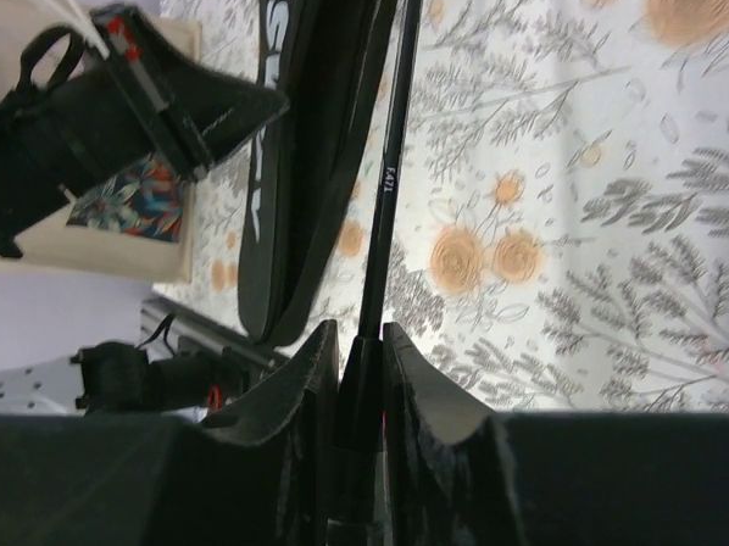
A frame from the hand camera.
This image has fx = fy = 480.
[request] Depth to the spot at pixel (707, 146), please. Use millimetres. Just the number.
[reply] 195
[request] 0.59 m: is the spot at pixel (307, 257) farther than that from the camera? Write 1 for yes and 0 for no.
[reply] 0
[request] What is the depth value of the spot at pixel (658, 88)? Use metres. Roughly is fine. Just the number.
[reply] 0.21
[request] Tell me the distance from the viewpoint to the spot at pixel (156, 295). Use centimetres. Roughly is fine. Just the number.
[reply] 76
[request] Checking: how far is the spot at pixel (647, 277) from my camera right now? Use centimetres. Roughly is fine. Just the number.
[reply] 21
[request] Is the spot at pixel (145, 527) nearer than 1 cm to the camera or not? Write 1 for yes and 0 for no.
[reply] 0
